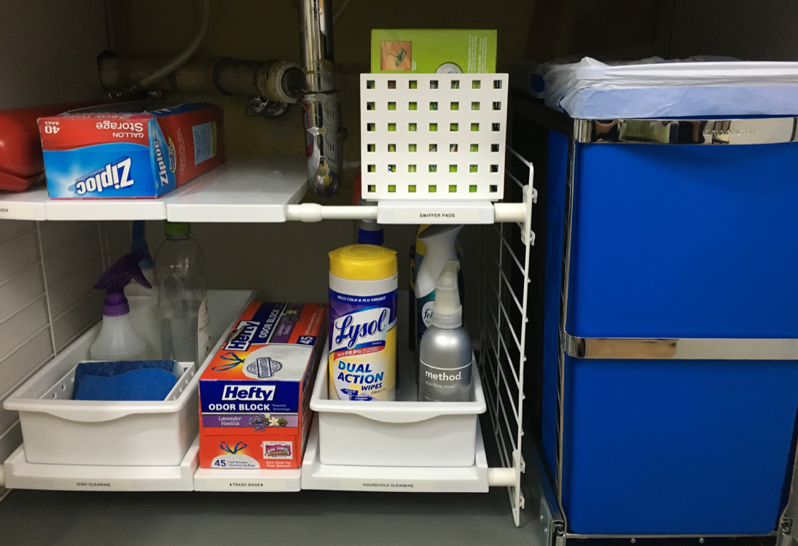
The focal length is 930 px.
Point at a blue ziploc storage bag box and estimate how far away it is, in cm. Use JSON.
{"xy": [130, 149], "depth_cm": 111.0}
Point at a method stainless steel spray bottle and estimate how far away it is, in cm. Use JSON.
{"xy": [445, 345], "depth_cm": 117.3}
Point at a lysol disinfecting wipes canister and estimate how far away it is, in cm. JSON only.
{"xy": [362, 322], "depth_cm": 118.1}
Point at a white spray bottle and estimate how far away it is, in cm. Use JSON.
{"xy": [431, 272], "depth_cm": 127.8}
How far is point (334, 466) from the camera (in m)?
1.189
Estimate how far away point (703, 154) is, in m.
1.036
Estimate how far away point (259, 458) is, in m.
1.182
